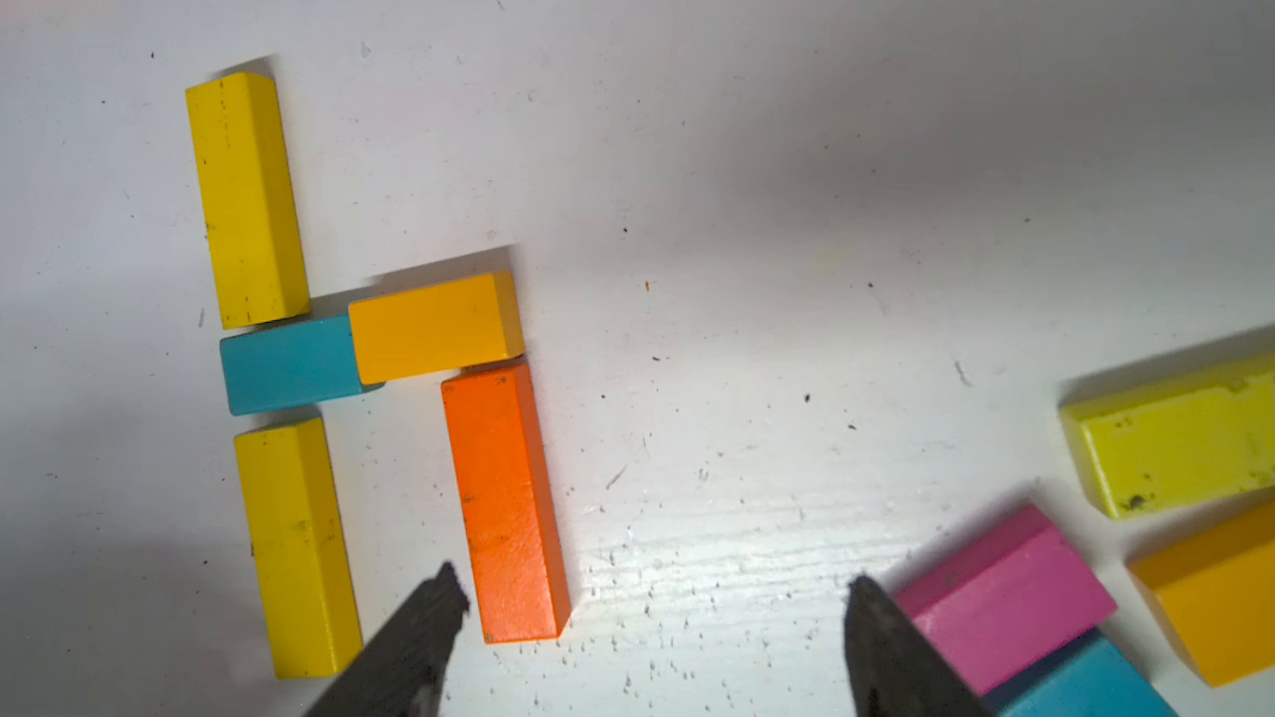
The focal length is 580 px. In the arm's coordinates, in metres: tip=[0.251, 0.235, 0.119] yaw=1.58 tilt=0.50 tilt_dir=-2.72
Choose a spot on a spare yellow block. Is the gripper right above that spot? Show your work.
Spare yellow block: at (1259, 411)
Going straight down, the gripper lands at: (704, 436)
Offset right in the picture ≈ 0.153 m
Offset up in the picture ≈ 0.018 m
Picture right, in the arm's axes = (cos(yaw), sin(yaw)) = (cos(1.58), sin(1.58)) = (-0.009, 1.000)
Picture up, in the arm's axes = (-sin(yaw), cos(yaw)) = (-1.000, -0.009)
Move = offset right × picture right + offset up × picture up = 0.153 × (-0.009, 1.000) + 0.018 × (-1.000, -0.009) = (-0.019, 0.153) m
Goal = tip + move = (0.251, 0.235) + (-0.019, 0.153) = (0.232, 0.388) m
Length of the move = √((-0.019)² + 0.153²) = 0.154 m
Lined up (within 0.02 m)? 0.154 ≥ 0.02, so no
